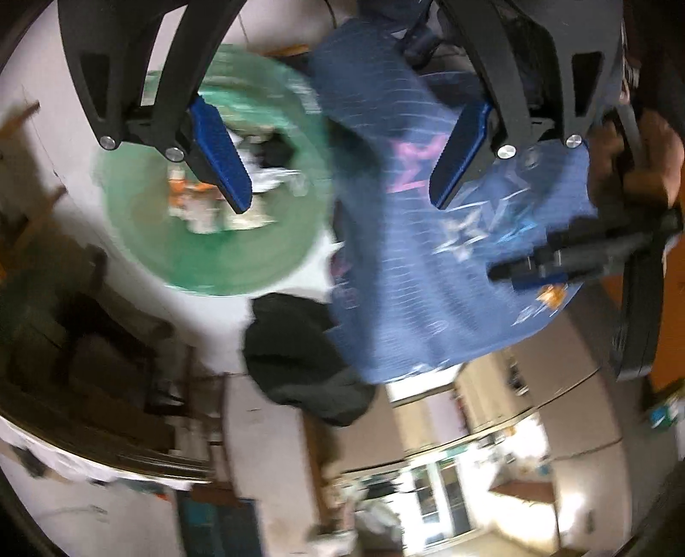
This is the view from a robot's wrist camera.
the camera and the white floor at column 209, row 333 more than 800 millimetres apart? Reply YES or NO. YES
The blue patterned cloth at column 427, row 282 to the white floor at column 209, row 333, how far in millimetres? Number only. 1235
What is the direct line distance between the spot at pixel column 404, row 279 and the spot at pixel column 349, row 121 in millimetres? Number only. 182
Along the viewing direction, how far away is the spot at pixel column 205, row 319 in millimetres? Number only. 1126
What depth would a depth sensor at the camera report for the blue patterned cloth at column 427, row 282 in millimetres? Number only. 312
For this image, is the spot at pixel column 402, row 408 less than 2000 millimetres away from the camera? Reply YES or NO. NO
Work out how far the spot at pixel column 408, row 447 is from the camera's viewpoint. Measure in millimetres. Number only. 2543
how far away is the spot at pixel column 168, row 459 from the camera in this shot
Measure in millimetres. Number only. 491
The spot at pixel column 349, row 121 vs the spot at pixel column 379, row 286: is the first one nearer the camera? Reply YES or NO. YES
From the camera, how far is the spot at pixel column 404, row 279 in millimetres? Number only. 299
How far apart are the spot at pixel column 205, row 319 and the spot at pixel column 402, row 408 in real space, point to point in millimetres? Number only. 2683
